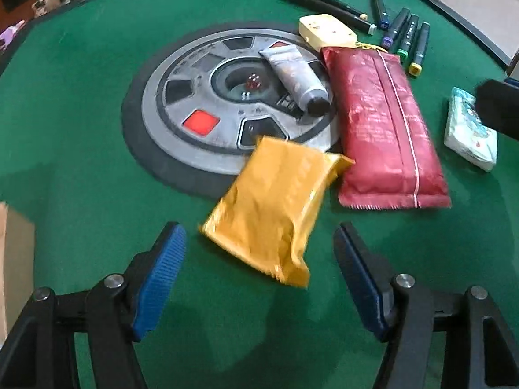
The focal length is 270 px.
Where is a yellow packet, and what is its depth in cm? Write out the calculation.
Pixel: (264, 219)
Edges: (250, 265), (296, 143)
Apparent size = sqrt((296 - 250)**2 + (265 - 143)**2) = 130 px
Actual size ~ 7.3 cm
Depth = focal length * actual size / apparent size = 270 * 7.3 / 130 = 15.2 cm
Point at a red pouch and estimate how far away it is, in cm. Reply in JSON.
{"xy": [396, 171], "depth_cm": 15.9}
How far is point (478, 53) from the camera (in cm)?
29.6
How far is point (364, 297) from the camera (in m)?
0.074
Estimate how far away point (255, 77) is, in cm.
23.7
